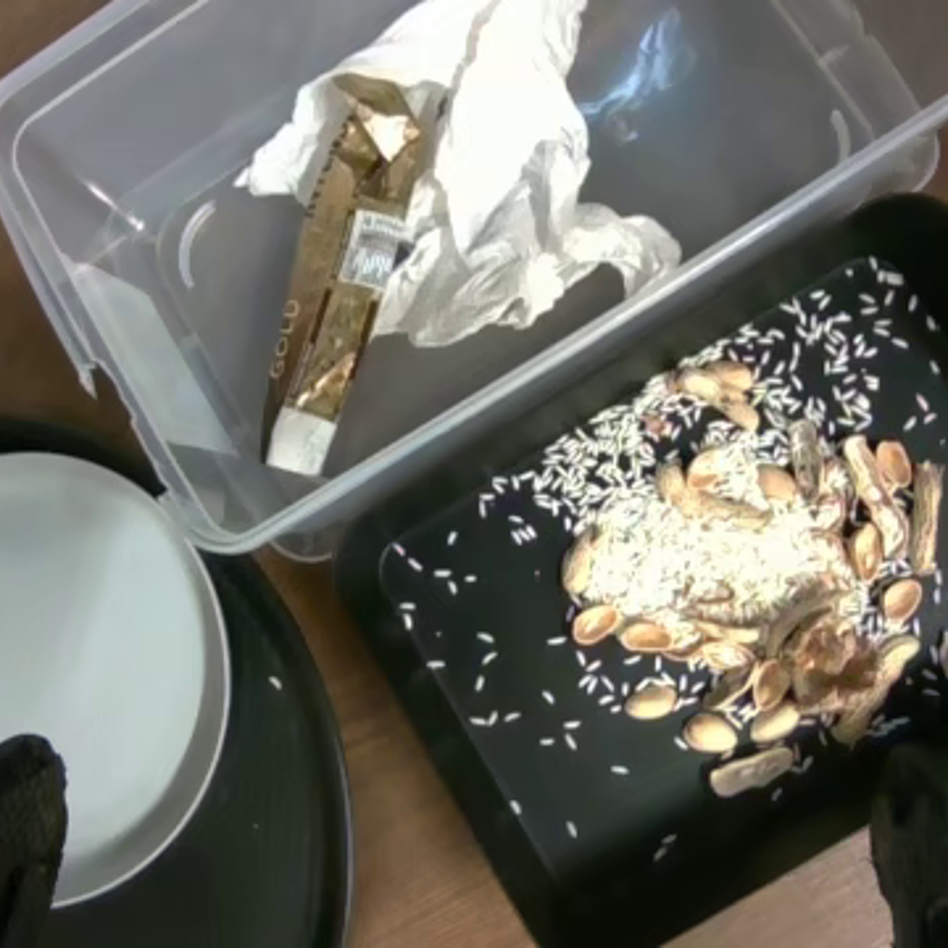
the shallow black rectangular tray near (x=625, y=854) lateral offset from the gripper axis: 6.3 centimetres to the right.
gripper advance needed to reach the round black tray near (x=246, y=883): 17.7 centimetres.
the round black tray near (x=246, y=883) lateral position vs fingertips: 9.1 centimetres to the left.
forward reach from the fingertips to the shallow black rectangular tray near (x=625, y=854): 17.3 centimetres.
in-hand camera vertical offset from the tool axis to the round black tray near (x=246, y=883): 22.9 centimetres down.
